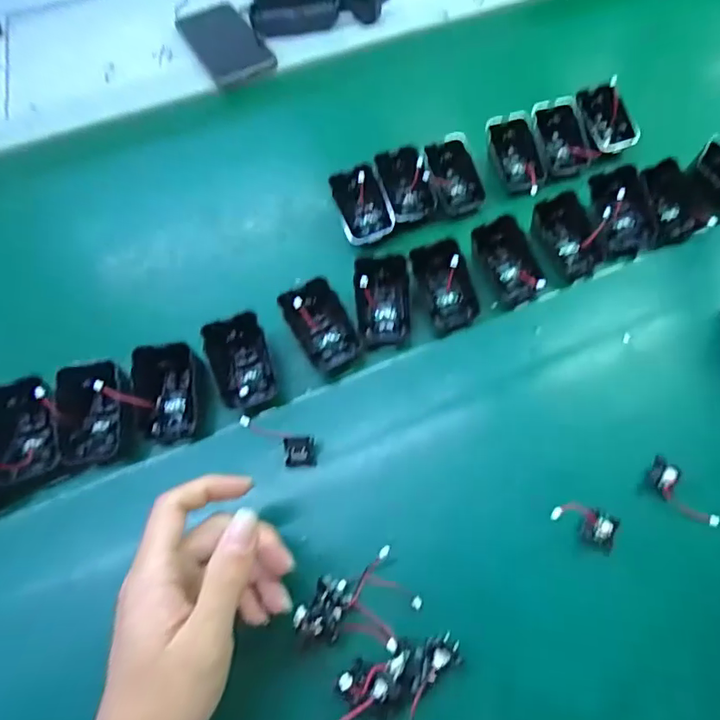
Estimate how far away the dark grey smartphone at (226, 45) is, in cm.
60.5
